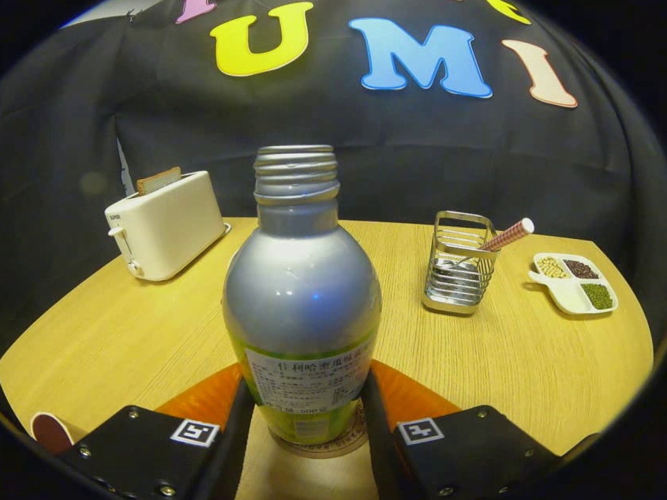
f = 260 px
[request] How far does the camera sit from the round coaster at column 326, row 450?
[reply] Somewhere near 12.6 centimetres.
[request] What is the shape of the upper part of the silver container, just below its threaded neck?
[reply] Rounded, like a dome
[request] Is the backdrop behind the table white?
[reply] No, the backdrop behind the table is black.
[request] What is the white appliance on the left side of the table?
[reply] A toaster
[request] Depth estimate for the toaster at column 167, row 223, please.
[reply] Somewhere near 36.0 centimetres.
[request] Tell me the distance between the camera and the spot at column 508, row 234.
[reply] It's 17.3 centimetres away.
